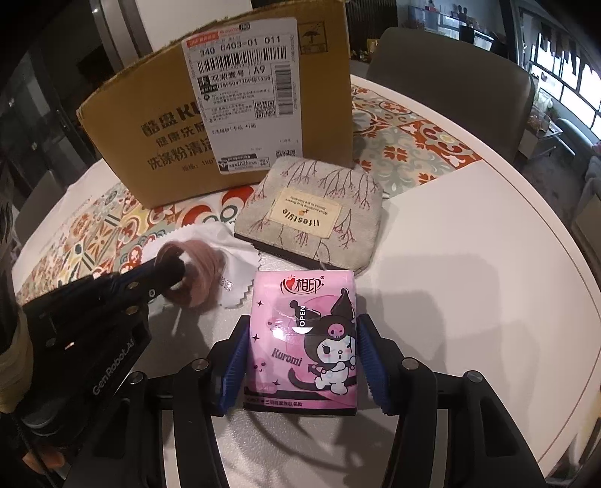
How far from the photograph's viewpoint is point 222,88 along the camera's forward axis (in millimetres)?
118

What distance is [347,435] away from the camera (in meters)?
0.097

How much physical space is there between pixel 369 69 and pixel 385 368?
567 millimetres

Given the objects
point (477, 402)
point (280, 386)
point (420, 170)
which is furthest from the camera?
point (420, 170)

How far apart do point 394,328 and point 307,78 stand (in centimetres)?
16.7

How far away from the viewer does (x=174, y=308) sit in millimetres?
151

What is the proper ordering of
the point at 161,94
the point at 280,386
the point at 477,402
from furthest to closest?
the point at 161,94
the point at 280,386
the point at 477,402

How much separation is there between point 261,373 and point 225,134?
0.162m

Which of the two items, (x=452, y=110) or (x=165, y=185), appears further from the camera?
(x=452, y=110)

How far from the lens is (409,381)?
66 millimetres

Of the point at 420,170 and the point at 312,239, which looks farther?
the point at 420,170

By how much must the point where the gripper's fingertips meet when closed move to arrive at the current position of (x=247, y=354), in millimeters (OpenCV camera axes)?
(-27, 7, -31)

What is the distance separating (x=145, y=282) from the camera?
0.106m

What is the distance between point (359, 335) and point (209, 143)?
0.171 m

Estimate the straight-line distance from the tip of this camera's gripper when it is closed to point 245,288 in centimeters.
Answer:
4.8

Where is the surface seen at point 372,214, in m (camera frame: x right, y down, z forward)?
(0.045, -0.029, 0.145)

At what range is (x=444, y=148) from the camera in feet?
0.667

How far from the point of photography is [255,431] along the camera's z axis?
0.341ft

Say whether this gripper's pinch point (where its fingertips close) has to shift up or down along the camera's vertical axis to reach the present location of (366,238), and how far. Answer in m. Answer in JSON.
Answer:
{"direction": "up", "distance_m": 0.049}

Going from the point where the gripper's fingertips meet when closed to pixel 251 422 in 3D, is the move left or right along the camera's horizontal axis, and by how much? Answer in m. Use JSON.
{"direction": "left", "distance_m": 0.031}

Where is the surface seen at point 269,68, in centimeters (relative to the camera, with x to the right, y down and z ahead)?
(-2.2, -12.1, 10.9)

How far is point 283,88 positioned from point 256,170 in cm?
7.9

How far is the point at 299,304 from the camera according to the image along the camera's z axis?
0.346ft

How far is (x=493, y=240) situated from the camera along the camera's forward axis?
0.141m

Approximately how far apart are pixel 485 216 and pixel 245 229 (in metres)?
0.200

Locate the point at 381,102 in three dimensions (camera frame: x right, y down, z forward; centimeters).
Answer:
(11.5, -23.1, 27.3)
